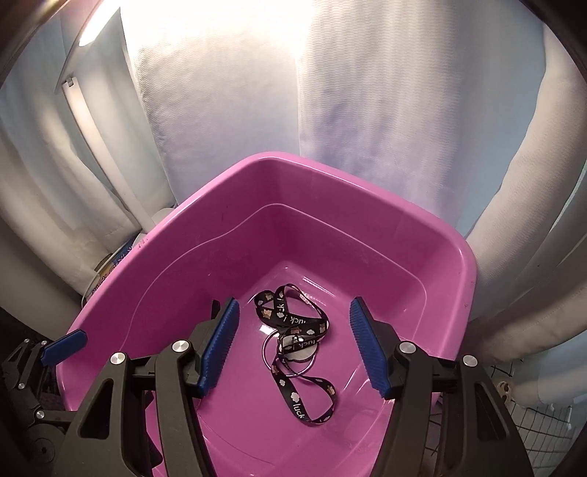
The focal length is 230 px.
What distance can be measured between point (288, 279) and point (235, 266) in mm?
93

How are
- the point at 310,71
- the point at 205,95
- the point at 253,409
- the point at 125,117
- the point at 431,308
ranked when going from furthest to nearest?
1. the point at 125,117
2. the point at 253,409
3. the point at 205,95
4. the point at 431,308
5. the point at 310,71

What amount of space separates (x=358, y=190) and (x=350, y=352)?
0.686 ft

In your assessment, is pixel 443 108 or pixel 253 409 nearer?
pixel 443 108

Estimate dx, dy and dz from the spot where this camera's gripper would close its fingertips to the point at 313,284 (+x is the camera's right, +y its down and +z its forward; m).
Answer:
(0.030, 0.016, 0.207)

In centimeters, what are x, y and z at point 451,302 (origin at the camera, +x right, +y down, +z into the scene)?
(11.1, 3.7, 12.8)

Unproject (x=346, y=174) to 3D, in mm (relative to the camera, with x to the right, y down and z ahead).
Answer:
(50, -70, 199)

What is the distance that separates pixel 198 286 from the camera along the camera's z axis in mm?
248

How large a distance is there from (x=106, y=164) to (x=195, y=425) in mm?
429

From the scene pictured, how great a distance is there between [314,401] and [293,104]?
366 mm

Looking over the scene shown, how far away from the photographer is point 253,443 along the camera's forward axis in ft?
0.695

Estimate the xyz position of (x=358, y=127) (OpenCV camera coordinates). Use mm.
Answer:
(55, -102, 164)

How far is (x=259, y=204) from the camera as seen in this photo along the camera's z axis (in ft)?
0.870

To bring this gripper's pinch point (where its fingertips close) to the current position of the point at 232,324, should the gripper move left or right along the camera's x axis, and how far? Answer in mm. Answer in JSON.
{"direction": "left", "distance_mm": 30}

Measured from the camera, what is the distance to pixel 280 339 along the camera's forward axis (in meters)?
0.288

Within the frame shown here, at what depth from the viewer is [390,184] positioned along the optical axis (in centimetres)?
18.9

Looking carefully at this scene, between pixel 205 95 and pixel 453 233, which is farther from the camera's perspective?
pixel 205 95

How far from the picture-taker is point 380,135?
6.09 inches

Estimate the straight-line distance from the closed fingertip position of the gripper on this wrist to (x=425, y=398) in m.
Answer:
0.090

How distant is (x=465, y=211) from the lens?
5.59 inches

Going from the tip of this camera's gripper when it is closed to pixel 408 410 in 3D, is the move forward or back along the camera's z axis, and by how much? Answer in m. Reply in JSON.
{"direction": "back", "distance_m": 0.083}

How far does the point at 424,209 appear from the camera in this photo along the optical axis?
0.167m

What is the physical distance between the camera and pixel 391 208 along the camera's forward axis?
17.9 centimetres

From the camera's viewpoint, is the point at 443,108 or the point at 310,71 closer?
the point at 443,108

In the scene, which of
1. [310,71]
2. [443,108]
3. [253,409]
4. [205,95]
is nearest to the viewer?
[443,108]

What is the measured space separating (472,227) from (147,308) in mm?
317
